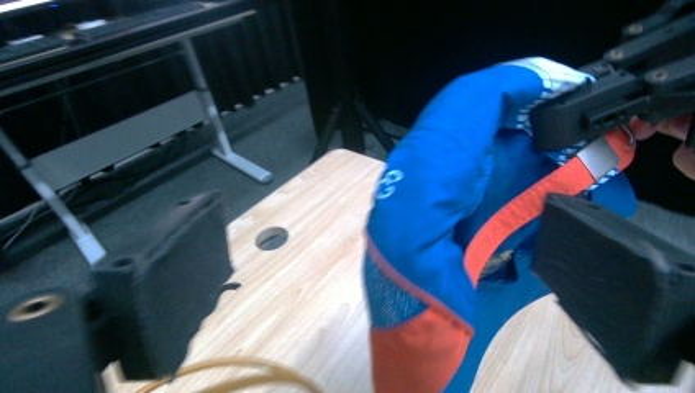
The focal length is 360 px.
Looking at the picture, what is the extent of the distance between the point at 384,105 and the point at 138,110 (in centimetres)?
125.3

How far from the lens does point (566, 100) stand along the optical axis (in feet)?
0.499

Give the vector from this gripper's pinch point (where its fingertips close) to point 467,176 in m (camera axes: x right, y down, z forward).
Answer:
(0.034, -0.015, 0.015)

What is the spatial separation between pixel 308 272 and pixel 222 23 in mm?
1019

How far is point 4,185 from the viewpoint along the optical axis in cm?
147.8

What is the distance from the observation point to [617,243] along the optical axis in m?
0.068

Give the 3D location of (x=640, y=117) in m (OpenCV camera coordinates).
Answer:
(0.127, -0.035, 0.154)

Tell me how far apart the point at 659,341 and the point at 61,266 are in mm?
1822

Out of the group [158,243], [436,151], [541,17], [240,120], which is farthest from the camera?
[240,120]

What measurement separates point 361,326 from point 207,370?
17.4 centimetres

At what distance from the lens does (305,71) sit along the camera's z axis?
1525 mm

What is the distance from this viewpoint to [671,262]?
6.0 cm

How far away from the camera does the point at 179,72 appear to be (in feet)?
6.149

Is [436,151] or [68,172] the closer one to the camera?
[436,151]

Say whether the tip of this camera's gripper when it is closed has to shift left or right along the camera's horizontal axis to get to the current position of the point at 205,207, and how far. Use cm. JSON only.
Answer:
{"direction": "left", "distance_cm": 4.2}

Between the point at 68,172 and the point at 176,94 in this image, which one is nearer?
the point at 68,172

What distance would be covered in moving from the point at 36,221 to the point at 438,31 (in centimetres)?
197.1

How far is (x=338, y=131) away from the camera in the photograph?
1868 millimetres

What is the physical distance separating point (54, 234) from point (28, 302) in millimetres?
1966

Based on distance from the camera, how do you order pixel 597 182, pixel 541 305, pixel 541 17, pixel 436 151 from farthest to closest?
pixel 541 17 → pixel 541 305 → pixel 597 182 → pixel 436 151

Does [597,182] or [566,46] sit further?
[566,46]

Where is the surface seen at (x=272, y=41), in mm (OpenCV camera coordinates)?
(-507, -1055, 2407)

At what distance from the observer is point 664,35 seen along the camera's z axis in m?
0.163

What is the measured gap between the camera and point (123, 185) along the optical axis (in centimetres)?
180.7

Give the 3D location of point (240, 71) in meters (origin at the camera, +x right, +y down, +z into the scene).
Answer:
(-0.698, -0.818, 2.304)

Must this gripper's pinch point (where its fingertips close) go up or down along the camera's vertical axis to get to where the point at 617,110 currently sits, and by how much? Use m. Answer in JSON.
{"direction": "up", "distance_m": 0.044}

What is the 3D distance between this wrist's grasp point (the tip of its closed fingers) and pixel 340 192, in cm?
49.0
